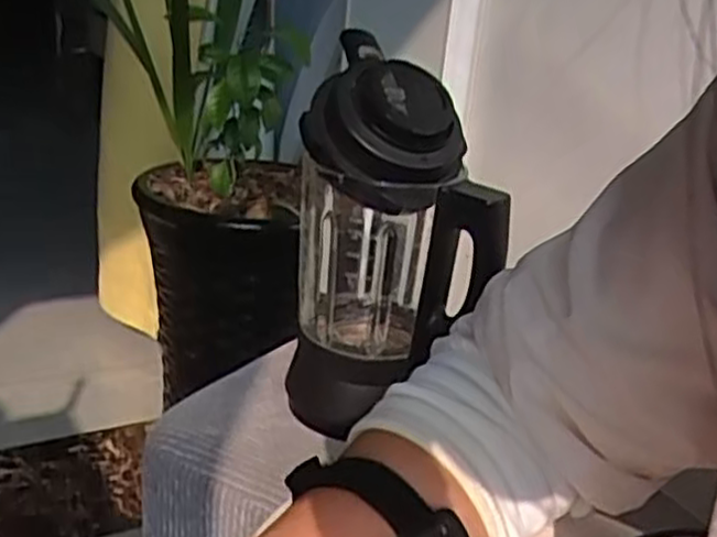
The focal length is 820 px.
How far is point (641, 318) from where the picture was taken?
0.306m

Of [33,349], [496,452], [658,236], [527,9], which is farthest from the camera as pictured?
[33,349]

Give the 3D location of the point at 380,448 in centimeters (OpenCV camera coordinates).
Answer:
(0.9, 7.6, 34.5)

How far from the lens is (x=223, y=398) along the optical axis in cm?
77.3

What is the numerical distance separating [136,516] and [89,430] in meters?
0.204

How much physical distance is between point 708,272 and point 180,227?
0.724m

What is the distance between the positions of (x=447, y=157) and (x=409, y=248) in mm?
139

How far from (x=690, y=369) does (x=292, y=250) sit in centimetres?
65.5

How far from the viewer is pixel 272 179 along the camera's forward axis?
3.691ft

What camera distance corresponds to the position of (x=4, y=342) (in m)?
1.396

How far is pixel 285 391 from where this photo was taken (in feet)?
2.603

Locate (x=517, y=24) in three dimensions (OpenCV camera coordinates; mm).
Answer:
(172, -264, 882)

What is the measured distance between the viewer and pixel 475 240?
0.672m

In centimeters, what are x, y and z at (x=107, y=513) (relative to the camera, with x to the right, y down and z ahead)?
(-31.7, 30.9, 104.0)

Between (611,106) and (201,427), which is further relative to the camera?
(611,106)

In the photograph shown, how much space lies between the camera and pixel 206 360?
102.3cm

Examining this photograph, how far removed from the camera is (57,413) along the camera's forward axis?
48.66 inches

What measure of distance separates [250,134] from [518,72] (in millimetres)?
323

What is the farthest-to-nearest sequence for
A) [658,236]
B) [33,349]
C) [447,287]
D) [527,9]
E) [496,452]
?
[33,349] → [527,9] → [447,287] → [496,452] → [658,236]

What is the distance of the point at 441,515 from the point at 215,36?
751 millimetres

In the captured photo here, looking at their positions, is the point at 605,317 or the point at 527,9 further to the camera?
the point at 527,9

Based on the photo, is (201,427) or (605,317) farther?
(201,427)

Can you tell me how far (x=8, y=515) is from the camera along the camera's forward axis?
0.997m
